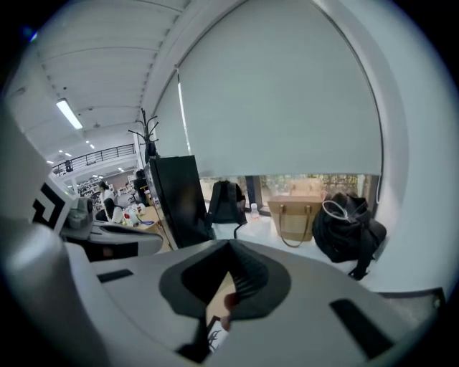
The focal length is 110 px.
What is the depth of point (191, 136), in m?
1.223
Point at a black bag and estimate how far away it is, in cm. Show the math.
Position in the image: (226, 206)
Edges: (209, 204), (244, 212)
Span in pixels = sqrt((244 - 209)^2 + (212 - 204)^2) = 36 px
Real span ≈ 31.9 cm
Distance = focal length * real span / span in pixels = 110 * 31.9 / 36 = 97.5 cm
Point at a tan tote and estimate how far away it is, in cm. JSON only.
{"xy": [292, 213], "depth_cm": 55.6}
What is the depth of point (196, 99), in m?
1.012
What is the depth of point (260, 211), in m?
0.947
